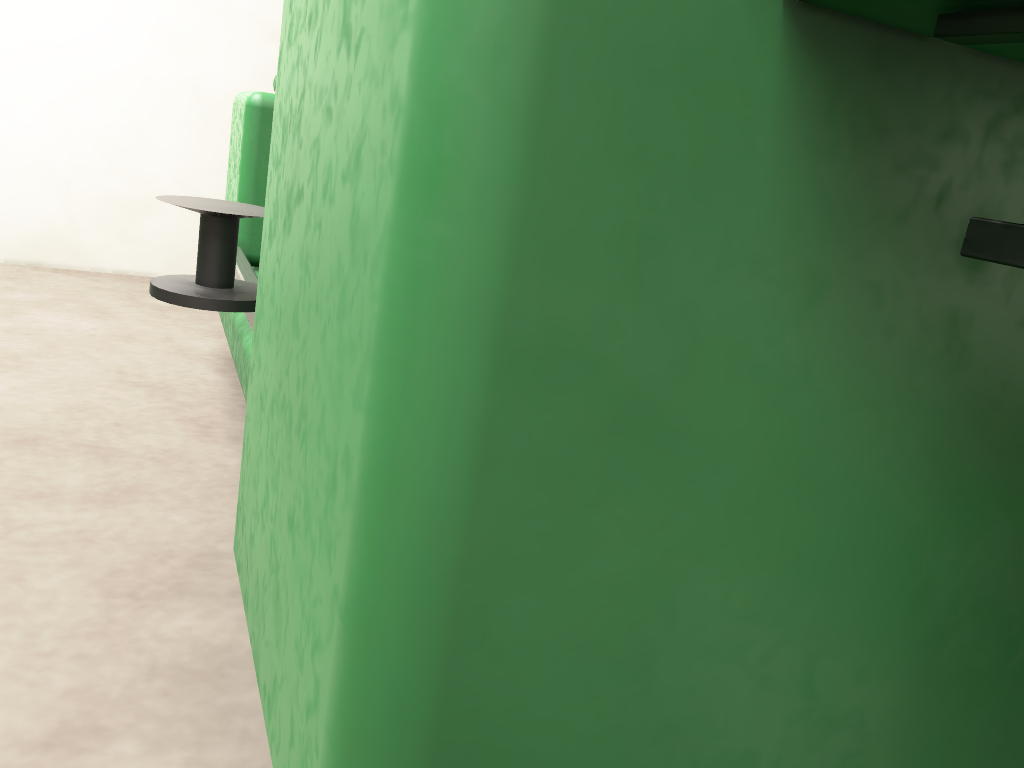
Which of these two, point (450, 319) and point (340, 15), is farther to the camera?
point (340, 15)

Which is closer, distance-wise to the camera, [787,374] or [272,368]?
[787,374]

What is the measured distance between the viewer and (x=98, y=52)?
542.7 cm

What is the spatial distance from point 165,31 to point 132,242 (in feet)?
4.374

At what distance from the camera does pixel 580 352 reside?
1.714 feet

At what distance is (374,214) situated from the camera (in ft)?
1.801

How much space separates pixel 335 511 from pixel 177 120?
226.38 inches

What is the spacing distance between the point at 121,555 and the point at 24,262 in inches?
158.59

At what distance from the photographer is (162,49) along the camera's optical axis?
5.546 metres

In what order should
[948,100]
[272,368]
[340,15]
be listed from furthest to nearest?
[272,368], [340,15], [948,100]

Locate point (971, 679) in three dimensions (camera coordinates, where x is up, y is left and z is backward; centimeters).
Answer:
(-24.9, -38.7, -75.2)

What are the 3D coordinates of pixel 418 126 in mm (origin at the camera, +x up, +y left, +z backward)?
(141, 51, -489)

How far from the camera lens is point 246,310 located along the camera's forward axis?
6.091 feet

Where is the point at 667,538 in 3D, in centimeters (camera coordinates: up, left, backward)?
(-10.2, -10.2, -58.7)

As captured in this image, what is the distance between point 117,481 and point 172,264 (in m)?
3.480

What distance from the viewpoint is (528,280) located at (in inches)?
19.56

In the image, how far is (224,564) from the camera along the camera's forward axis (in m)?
2.405

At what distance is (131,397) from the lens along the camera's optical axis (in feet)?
11.713

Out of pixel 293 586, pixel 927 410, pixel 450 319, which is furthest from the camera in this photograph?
pixel 293 586

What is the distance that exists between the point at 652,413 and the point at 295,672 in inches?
14.54

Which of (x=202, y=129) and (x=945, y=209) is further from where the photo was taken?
(x=202, y=129)

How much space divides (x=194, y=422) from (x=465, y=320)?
315.5 cm

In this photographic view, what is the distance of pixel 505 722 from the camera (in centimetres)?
58.4
